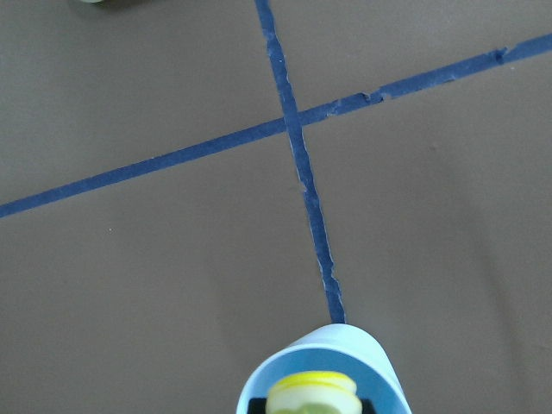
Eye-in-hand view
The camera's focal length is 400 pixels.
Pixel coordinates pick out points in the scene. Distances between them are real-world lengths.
| Distance (the spot at <186, 30>, the spot at <185, 117>) | 6 centimetres. |
| distance camera to the spot at <165, 262> | 28 centimetres. |
| the spot at <25, 84> or the spot at <228, 269> farther away | The spot at <25, 84>. |
| distance from camera to the spot at <65, 385> | 30 centimetres. |
| the spot at <130, 128> to the spot at <165, 262> dist | 10 centimetres. |
